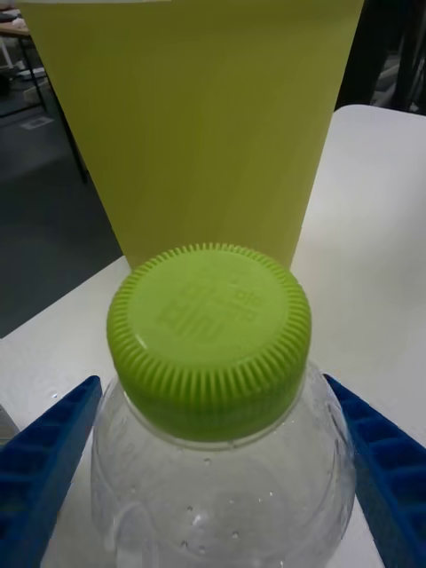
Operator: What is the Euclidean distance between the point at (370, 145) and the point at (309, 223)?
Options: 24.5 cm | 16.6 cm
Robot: 24.5 cm
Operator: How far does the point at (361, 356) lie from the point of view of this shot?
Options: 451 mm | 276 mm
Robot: 276 mm
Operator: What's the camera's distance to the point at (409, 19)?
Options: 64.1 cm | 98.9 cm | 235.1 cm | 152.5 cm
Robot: 98.9 cm
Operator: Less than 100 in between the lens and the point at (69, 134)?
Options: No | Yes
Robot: Yes
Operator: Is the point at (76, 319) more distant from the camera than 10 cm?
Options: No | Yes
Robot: Yes
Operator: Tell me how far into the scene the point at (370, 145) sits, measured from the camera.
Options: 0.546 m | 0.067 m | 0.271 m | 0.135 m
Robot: 0.546 m
